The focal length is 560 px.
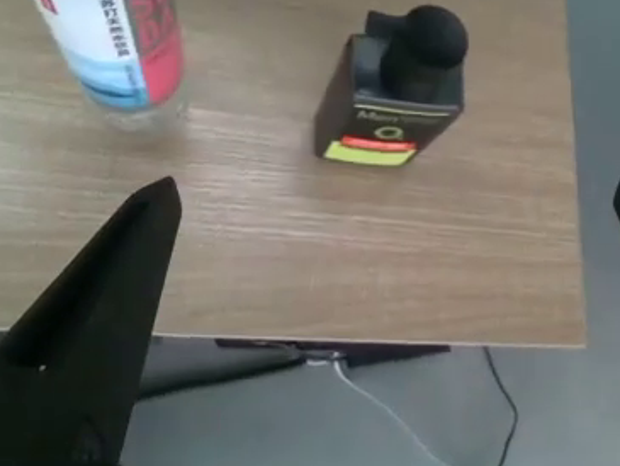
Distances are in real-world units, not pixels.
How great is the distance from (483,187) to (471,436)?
858 millimetres

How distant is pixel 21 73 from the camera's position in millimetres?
343

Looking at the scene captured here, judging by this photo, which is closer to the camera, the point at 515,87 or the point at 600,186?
the point at 515,87

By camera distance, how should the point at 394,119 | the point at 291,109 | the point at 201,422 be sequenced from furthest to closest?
the point at 201,422 > the point at 291,109 > the point at 394,119

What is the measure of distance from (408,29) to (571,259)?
231 millimetres

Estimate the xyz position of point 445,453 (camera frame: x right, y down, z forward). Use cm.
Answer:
(27.1, 43.4, 108.4)

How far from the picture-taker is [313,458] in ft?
3.41

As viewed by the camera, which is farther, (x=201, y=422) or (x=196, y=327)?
(x=201, y=422)

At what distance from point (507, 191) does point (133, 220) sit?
333 millimetres

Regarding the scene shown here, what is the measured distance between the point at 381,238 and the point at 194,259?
0.12m

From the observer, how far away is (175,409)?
1.01 meters

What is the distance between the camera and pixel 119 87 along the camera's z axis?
0.28 m

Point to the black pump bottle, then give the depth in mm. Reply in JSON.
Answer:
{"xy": [393, 90], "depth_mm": 274}

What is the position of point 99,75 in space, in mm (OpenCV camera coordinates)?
(-97, -74, 265)

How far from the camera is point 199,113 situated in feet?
1.18

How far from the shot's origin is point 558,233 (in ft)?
1.29

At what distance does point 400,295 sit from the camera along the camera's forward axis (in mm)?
365

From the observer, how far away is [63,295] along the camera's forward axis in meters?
0.09
